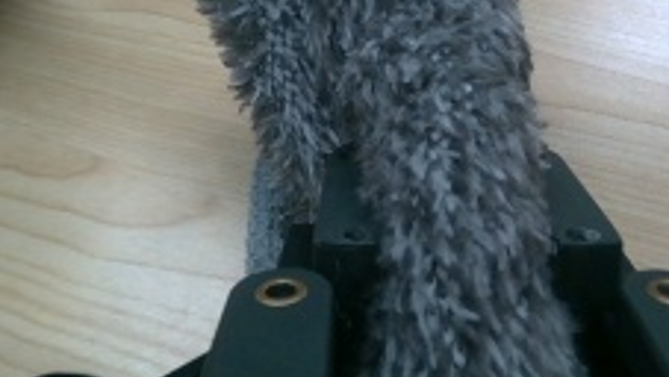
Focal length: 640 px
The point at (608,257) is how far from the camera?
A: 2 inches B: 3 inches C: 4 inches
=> B
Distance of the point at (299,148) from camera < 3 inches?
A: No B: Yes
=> A
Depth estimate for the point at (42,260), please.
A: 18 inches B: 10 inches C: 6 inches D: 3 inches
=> C
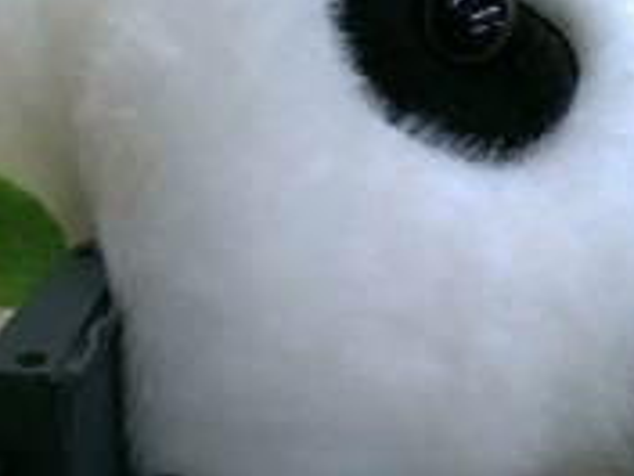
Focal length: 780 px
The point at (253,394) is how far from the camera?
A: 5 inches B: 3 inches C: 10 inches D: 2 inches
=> B
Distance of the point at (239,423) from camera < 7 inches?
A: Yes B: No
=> A
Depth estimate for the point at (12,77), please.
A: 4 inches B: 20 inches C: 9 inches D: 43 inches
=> A
